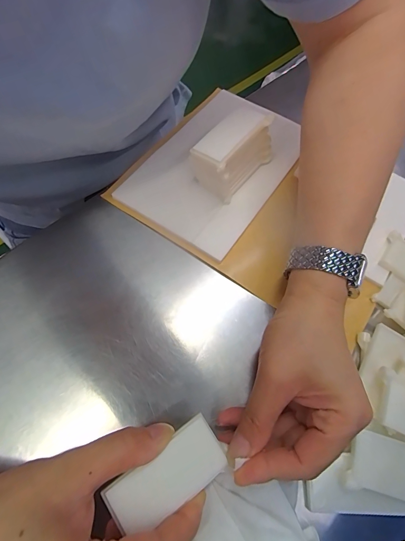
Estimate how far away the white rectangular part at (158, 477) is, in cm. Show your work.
Edge pixels: (113, 520), (216, 438)
Physical size ≈ 8.2 cm
Size in pixels = √((216 − 113)² + (520 − 438)²) = 132 px
Focal length ≈ 310 px
Distance from the camera = focal length × physical size ÷ size in pixels = 310 × 8.2 ÷ 132 = 19.3 cm
